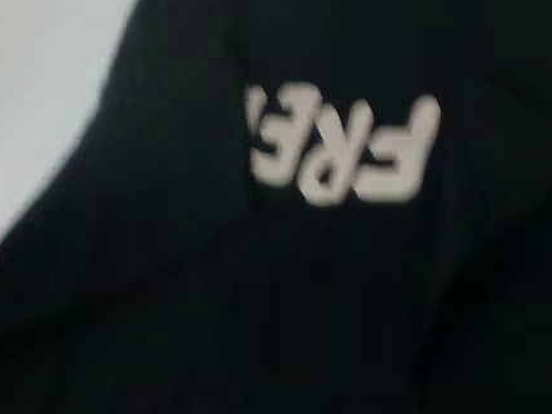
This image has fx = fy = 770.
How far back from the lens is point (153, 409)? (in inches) Point (153, 409) sits about 15.2 inches away.
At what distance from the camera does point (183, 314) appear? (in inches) Roughly 15.7 inches from the viewpoint.
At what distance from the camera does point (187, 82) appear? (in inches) Depth: 18.9 inches.
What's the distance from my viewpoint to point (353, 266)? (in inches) Somewhere near 13.2 inches.
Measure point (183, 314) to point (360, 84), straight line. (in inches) Roughly 5.8 inches in a straight line.
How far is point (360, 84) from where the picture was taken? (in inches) 14.8 inches from the camera.
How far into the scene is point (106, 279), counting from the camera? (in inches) Approximately 17.9 inches.
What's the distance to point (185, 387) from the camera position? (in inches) Its depth is about 14.8 inches.
